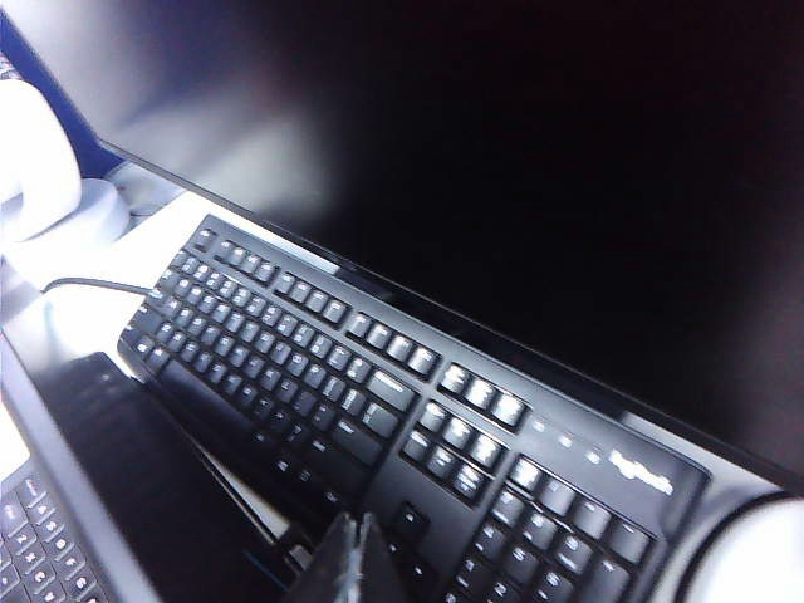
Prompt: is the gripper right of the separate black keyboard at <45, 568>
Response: yes

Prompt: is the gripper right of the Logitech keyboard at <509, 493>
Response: no

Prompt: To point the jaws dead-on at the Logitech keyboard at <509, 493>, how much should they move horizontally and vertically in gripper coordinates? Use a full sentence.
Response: It's 2.4 inches right and 6.7 inches down in the gripper's frame.

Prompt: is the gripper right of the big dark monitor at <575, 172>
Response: no

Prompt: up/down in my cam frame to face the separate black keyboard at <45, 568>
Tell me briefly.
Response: Looks like down.

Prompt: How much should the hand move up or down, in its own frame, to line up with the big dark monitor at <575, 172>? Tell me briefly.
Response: It's 1.1 inches up.

